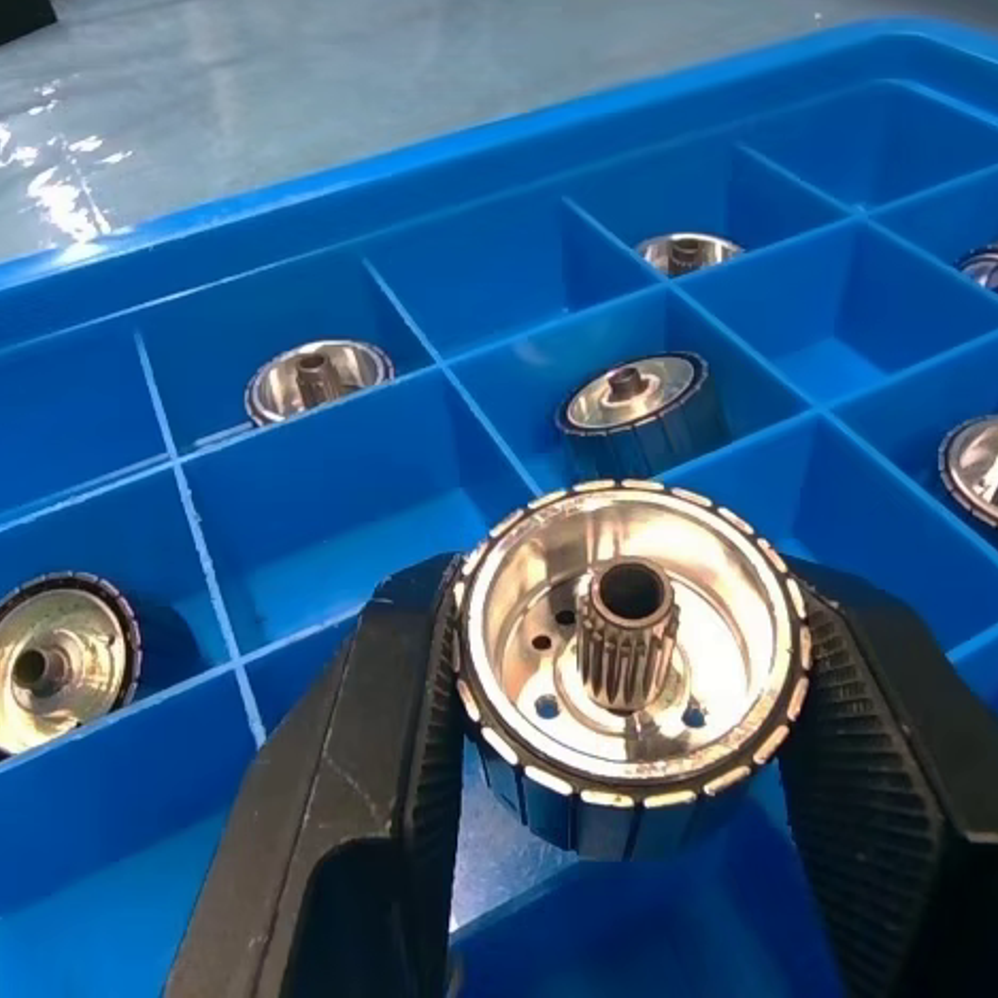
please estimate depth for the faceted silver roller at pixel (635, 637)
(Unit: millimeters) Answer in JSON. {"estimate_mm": 76}
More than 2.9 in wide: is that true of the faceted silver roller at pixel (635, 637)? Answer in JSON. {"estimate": false}
